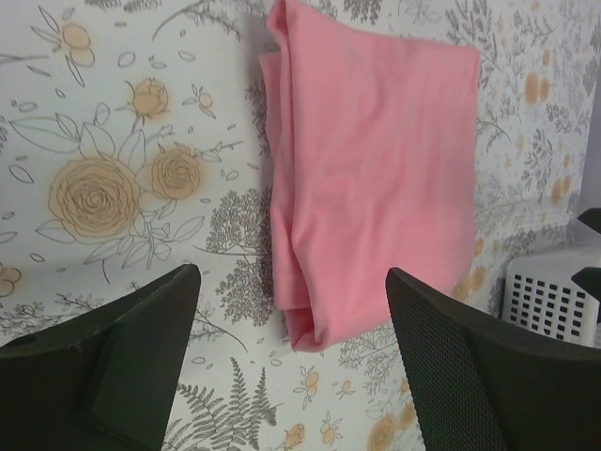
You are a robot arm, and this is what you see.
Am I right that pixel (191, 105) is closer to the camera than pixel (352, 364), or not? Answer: Yes
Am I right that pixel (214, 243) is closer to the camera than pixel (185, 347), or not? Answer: No
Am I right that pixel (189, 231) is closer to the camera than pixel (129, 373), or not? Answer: No
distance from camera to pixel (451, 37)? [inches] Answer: 13.0 inches
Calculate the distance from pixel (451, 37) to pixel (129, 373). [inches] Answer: 14.5 inches
